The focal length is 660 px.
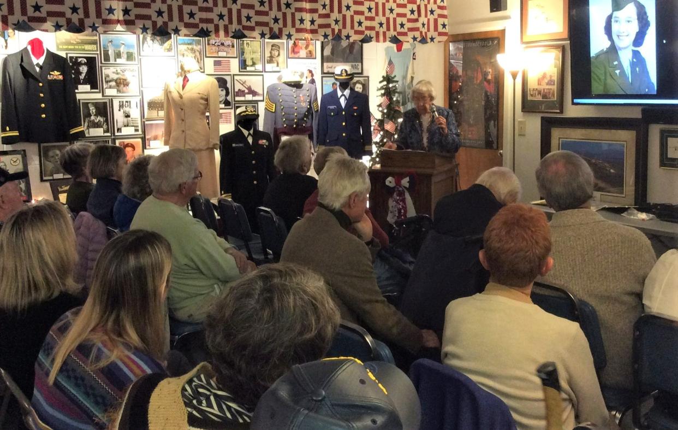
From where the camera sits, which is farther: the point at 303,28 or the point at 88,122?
the point at 88,122

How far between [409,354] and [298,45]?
542 cm

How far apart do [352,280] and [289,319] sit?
1227 millimetres

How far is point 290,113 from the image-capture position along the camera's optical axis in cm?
696

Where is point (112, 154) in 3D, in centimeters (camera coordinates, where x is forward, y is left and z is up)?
(400, 137, 36)

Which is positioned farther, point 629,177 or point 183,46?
point 183,46

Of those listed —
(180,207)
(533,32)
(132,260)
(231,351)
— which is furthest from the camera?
(533,32)

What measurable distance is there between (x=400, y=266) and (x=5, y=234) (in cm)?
183

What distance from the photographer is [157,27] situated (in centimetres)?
455

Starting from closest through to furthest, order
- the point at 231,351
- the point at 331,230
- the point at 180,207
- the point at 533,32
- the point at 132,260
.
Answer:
the point at 231,351, the point at 132,260, the point at 331,230, the point at 180,207, the point at 533,32

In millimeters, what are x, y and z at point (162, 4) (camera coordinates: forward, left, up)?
(4527, 1210, 1440)

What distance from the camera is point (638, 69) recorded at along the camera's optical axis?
15.7ft

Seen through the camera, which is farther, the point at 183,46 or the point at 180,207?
the point at 183,46

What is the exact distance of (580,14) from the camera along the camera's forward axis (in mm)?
5094

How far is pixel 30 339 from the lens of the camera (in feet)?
6.75

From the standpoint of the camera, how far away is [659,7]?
14.8 feet

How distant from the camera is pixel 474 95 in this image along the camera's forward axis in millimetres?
6949

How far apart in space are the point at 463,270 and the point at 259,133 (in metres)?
3.74

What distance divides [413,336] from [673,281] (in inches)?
36.0

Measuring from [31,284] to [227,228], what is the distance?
273cm

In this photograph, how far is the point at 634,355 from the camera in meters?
2.17

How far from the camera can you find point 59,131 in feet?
19.0

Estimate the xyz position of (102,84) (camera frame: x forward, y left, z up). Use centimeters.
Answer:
(615, 220, 121)
